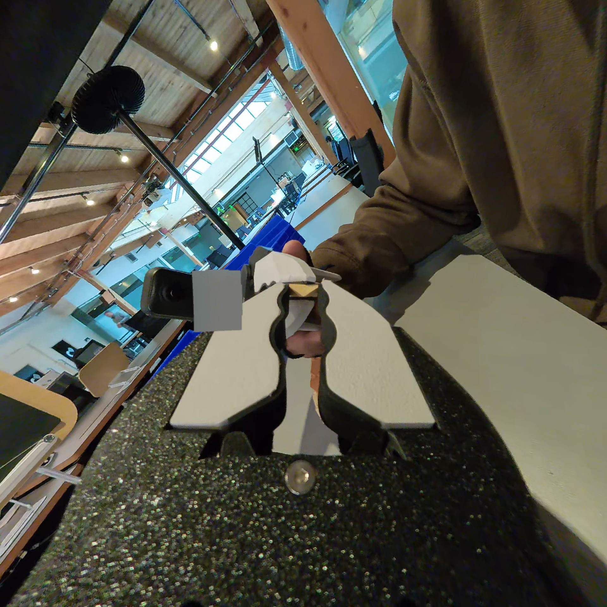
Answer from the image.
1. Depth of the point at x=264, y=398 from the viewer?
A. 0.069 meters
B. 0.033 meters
A
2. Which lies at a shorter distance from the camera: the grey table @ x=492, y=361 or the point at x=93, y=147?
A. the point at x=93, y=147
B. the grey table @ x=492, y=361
B
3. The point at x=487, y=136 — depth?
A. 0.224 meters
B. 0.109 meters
A
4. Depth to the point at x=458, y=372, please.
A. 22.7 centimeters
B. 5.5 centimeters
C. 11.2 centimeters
A
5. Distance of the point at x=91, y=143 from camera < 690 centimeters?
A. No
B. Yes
B
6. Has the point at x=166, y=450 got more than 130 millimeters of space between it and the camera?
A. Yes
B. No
B
